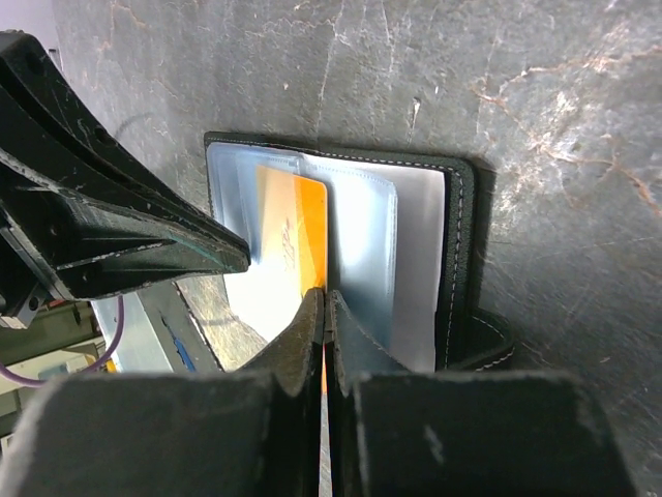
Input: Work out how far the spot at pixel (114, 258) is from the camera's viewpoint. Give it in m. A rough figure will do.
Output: 0.18 m
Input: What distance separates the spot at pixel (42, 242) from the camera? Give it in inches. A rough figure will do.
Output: 6 in
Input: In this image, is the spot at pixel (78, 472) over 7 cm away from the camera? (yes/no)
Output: no
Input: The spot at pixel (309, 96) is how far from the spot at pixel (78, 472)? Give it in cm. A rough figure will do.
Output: 14 cm
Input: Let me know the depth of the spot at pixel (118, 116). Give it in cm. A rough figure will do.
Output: 37 cm
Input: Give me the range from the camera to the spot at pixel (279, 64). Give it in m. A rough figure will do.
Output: 0.16 m
